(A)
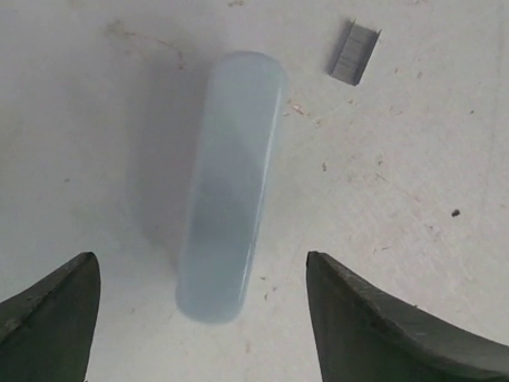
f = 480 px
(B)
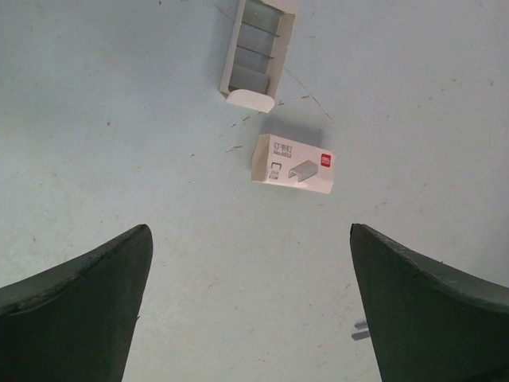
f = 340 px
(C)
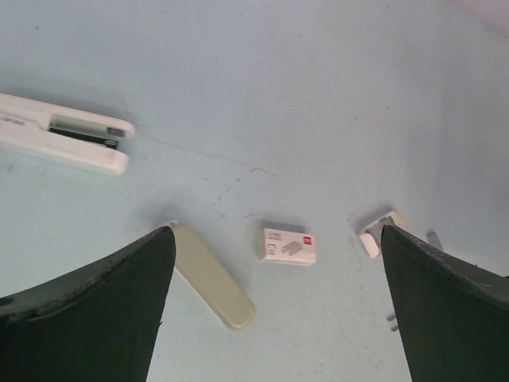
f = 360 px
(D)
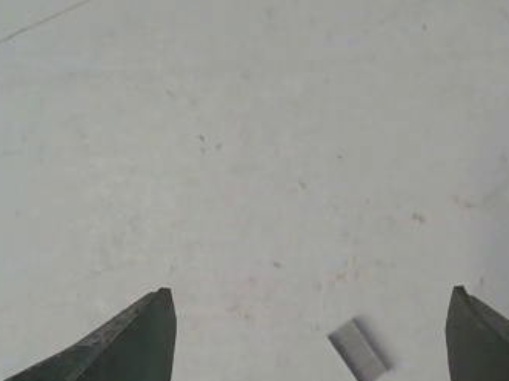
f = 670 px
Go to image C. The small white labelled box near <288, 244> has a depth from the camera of 34.3 cm.
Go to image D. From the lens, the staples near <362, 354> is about 26.8 cm away.
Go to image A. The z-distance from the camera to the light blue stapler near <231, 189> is 18.1 cm.
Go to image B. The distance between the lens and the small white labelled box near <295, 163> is 21.6 cm.
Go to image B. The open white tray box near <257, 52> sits 19.9 cm from the camera.
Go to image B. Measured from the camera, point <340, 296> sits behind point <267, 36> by 10.8 cm.
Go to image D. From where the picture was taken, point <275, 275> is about 28.1 cm away.
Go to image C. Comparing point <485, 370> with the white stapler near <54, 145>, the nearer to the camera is point <485, 370>.
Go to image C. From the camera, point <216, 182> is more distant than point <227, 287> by 5.5 cm.
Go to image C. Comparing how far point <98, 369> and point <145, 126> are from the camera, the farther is point <145, 126>.
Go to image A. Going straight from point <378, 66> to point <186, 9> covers 9.1 cm.
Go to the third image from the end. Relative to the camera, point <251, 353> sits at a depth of 27.6 cm.
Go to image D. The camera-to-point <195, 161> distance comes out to 29.7 cm.
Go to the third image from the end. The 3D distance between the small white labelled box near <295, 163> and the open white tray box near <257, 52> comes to 7.0 cm.
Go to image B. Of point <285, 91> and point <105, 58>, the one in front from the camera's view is point <105, 58>.
